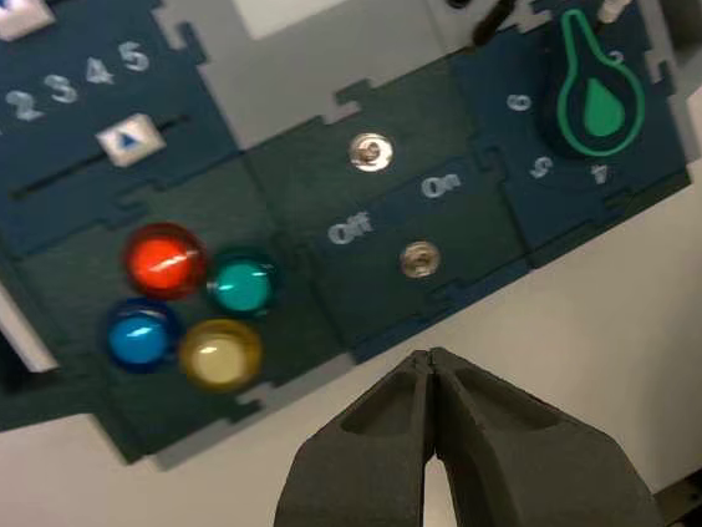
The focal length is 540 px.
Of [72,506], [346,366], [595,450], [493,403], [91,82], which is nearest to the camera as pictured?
[595,450]

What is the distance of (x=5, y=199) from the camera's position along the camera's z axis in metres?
0.220

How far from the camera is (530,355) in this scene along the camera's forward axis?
36.2 centimetres

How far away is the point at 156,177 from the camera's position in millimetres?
227

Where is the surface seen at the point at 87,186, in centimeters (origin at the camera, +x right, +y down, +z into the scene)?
(-10.4, -3.1, 22.4)

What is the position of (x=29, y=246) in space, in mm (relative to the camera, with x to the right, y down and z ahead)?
(-127, -7, 224)

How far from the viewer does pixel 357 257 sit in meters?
0.245

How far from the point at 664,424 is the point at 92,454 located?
39.6cm

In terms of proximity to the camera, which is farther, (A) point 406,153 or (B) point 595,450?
(A) point 406,153

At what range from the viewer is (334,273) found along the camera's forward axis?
24.4 centimetres

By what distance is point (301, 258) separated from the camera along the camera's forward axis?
0.241 meters

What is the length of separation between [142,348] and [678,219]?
35.2cm

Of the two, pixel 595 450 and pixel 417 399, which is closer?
pixel 595 450

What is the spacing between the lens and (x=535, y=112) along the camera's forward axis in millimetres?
247

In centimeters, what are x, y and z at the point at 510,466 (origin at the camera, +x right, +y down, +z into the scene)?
(2.4, 3.0, 7.7)

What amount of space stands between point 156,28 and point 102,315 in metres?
0.118

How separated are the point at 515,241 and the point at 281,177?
113 millimetres

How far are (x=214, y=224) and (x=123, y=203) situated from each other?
0.118 feet

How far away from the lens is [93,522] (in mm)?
330

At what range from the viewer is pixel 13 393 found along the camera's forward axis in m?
0.233

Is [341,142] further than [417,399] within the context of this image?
Yes

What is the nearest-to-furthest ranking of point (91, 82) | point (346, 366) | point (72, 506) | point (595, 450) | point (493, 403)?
point (595, 450), point (493, 403), point (91, 82), point (346, 366), point (72, 506)

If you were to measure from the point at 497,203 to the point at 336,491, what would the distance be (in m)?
0.201
